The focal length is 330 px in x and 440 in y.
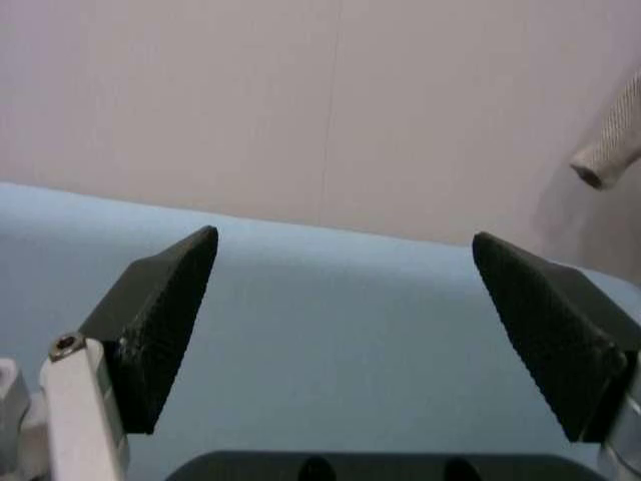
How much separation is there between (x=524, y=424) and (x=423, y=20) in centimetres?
59.5

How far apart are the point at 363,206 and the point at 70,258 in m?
0.52

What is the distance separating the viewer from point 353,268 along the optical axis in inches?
22.77

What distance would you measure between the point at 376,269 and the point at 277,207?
224 mm

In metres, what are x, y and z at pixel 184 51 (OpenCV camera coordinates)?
(-0.229, -0.248, 0.558)

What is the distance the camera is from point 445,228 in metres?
0.69

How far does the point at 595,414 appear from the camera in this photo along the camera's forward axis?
0.08 meters

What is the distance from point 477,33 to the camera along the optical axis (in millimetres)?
583

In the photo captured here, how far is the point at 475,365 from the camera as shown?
0.59m

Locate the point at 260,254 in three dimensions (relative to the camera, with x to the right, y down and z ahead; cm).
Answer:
(-9.8, 1.5, 56.6)

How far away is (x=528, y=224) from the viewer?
691 mm

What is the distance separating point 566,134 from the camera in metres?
0.64

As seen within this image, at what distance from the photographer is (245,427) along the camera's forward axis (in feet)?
1.97

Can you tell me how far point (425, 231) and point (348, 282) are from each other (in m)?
0.22

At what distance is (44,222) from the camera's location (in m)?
0.52

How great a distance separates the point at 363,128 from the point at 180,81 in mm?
342

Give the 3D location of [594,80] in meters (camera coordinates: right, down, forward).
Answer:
(0.520, -0.228, 0.602)

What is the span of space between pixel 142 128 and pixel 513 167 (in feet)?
2.38
